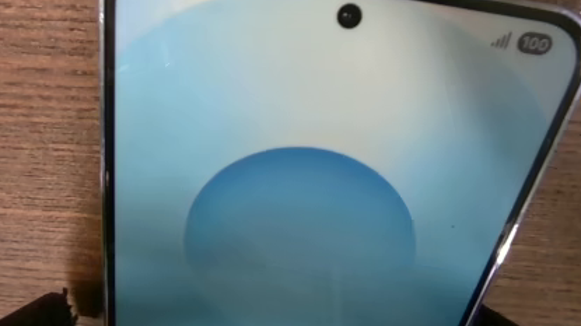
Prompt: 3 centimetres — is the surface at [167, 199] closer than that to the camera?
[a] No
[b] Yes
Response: [a] No

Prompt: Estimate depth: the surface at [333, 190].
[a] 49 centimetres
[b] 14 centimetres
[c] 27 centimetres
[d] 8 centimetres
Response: [d] 8 centimetres

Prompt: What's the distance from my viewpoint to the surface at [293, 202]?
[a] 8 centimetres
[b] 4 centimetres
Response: [a] 8 centimetres

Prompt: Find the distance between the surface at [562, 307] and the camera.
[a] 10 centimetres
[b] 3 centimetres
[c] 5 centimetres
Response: [a] 10 centimetres

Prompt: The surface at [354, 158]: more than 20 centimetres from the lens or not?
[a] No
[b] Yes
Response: [a] No

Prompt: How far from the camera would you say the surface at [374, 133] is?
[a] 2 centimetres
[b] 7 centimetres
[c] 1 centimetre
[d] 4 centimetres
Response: [b] 7 centimetres

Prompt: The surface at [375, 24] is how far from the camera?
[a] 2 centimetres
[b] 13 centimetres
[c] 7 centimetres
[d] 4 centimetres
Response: [c] 7 centimetres

